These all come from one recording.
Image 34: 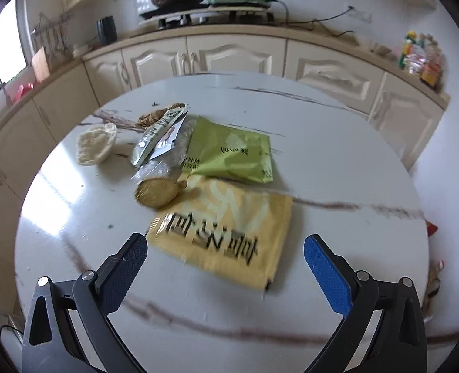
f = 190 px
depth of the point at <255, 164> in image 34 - 16.4 cm
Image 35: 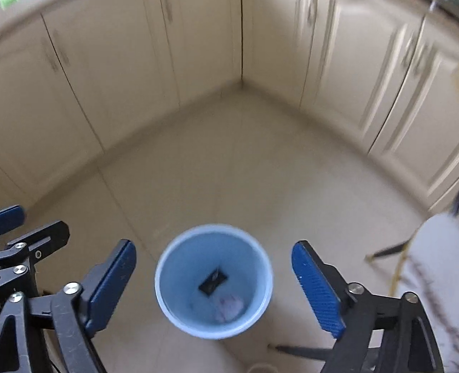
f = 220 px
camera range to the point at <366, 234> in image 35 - 63.9 cm
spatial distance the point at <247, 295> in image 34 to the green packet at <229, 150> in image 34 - 12.0 cm
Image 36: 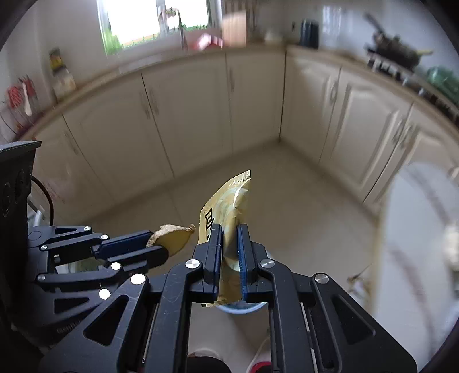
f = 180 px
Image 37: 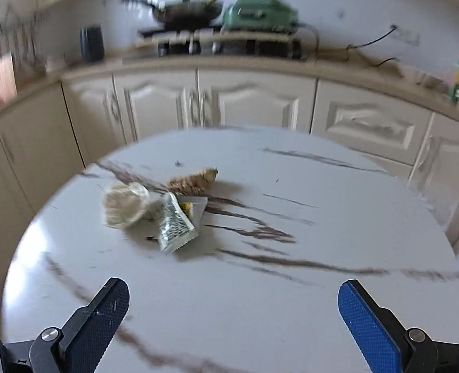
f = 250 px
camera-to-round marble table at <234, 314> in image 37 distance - 18.4 cm
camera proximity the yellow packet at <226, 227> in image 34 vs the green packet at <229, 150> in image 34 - the yellow packet
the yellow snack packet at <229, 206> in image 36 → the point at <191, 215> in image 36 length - 84.0 cm
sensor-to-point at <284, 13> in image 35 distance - 66.9 cm
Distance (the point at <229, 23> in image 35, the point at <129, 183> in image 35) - 82.2 cm
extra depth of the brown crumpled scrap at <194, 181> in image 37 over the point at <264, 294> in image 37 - 9.2 cm
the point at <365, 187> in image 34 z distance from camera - 15.9 cm
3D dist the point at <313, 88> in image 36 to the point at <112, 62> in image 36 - 128.2 cm
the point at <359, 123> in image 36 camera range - 64.8 cm
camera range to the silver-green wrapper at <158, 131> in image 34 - 17.2 cm
